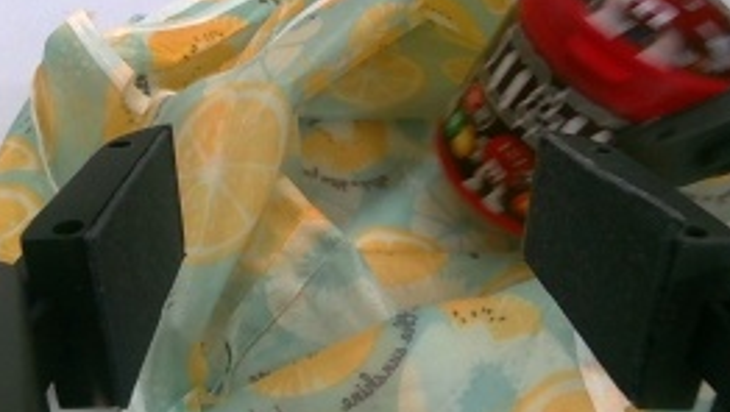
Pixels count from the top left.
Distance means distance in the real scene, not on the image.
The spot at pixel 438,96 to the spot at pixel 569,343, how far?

That's roughly 13.5 centimetres.

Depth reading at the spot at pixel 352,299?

That's 16.7 centimetres.

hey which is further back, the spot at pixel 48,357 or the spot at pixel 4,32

The spot at pixel 4,32, it's more distant.

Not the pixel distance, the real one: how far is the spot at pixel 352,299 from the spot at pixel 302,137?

Roughly 9.4 centimetres in a straight line.

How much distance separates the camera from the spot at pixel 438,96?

The spot at pixel 438,96 sits about 26.4 centimetres away.

